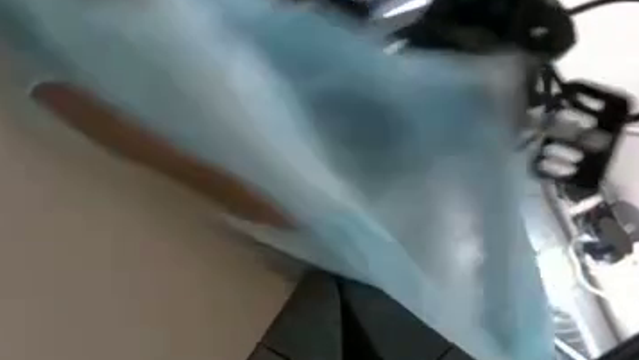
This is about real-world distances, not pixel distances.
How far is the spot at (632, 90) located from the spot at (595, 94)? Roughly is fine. Somewhere around 304 cm.
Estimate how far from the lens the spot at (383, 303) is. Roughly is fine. 9 cm from the camera.
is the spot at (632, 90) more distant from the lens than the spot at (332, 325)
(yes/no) Yes.
